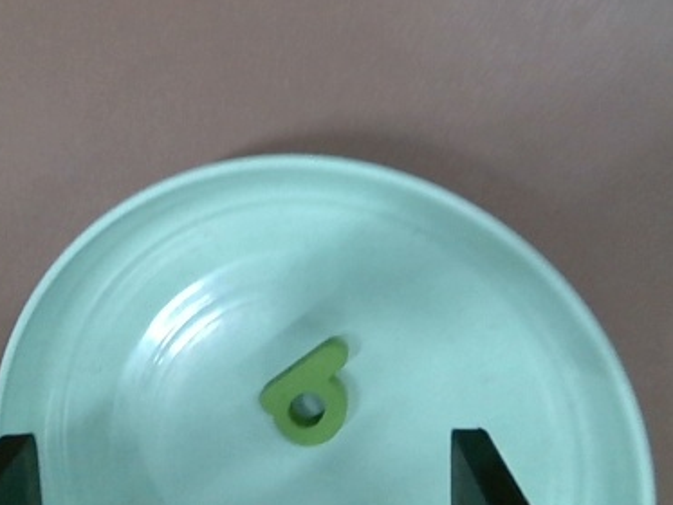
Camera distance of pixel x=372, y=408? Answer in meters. 0.227 m.
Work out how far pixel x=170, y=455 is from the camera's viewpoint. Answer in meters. 0.239 m.
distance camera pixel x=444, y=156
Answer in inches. 8.5 in.
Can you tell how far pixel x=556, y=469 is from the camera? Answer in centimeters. 22.0 cm.
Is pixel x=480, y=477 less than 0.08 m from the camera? No.
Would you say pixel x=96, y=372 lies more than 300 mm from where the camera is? No.
